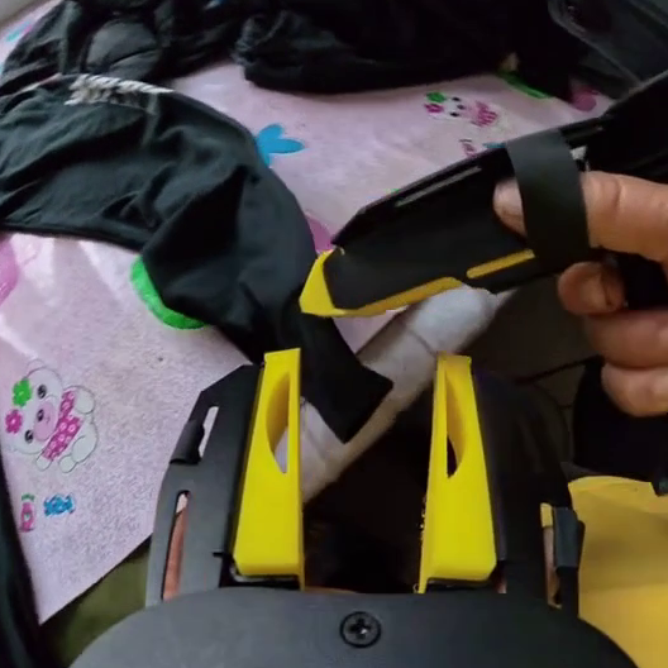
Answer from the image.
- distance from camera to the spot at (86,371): 0.363 meters.
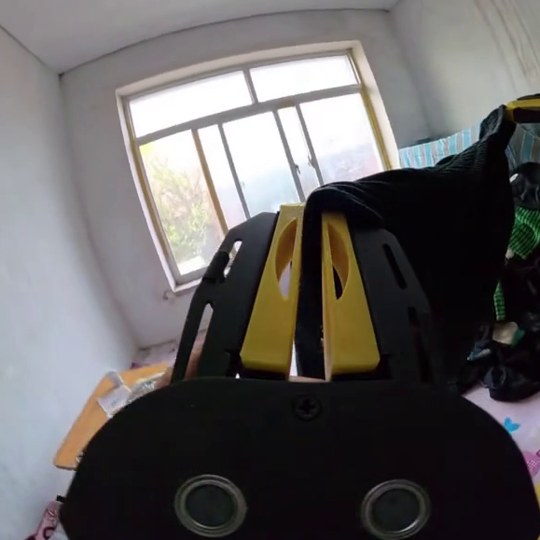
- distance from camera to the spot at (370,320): 0.075 meters.
